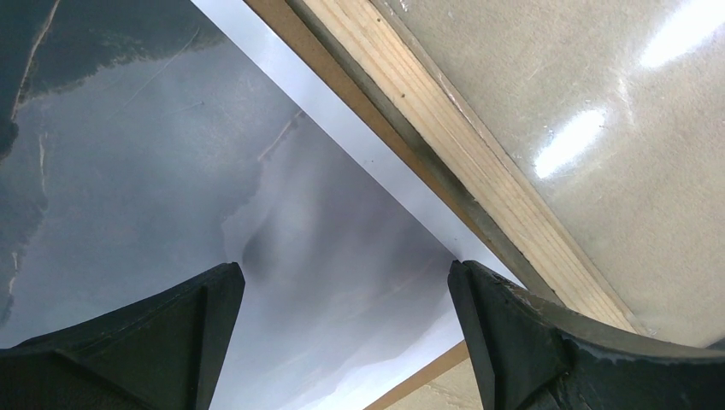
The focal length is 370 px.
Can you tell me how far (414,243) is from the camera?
0.155 m

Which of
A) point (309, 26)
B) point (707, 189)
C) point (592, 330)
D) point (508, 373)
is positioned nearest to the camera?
point (592, 330)

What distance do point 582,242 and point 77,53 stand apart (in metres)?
0.208

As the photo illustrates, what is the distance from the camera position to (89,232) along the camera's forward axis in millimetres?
154

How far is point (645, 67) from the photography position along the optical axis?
13.1 cm

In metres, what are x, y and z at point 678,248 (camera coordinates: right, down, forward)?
(0.135, 0.017, 0.158)

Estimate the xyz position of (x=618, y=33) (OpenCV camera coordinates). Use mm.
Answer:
(87, -61, 127)

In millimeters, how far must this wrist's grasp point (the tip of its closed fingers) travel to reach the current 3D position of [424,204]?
40

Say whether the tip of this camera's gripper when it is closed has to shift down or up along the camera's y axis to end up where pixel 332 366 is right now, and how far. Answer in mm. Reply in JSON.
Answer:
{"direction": "down", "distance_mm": 53}

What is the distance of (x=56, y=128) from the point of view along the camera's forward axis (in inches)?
5.43

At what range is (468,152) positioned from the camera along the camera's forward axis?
13.0 cm

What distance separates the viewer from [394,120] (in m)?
0.137

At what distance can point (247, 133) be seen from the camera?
5.43 inches

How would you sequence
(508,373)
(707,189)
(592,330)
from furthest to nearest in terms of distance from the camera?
(707,189), (508,373), (592,330)

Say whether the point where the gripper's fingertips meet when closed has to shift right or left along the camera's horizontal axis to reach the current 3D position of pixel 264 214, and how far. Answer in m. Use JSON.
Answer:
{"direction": "left", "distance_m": 0.034}

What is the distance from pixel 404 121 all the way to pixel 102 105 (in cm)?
11.2

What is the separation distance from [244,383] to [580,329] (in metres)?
0.165

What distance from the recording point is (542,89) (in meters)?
0.133

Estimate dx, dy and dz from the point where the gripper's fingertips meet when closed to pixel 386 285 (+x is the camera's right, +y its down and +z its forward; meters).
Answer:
(0.016, 0.009, 0.014)

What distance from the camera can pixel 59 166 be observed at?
0.143m

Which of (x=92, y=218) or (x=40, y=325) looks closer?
(x=92, y=218)

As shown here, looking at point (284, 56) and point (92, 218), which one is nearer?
point (284, 56)

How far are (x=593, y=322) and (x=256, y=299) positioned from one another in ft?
0.433

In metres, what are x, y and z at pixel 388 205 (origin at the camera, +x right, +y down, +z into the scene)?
(0.008, -0.001, 0.148)

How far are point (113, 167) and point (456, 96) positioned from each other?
0.443 feet

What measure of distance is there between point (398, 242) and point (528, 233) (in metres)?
0.051

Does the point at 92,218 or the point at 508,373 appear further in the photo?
the point at 92,218
